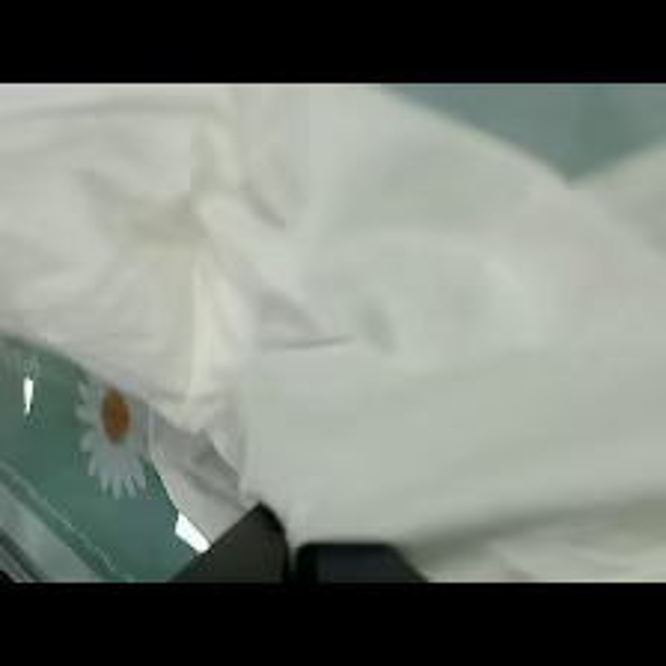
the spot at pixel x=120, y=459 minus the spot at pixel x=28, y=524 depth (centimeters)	-12.0
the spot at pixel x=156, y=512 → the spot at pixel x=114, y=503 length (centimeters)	5.7
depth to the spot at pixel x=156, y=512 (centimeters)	51.4
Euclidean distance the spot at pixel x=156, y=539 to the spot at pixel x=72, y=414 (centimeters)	14.5
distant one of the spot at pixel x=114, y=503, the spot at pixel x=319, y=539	spot at pixel x=114, y=503
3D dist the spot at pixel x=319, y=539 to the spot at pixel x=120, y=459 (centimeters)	41.3
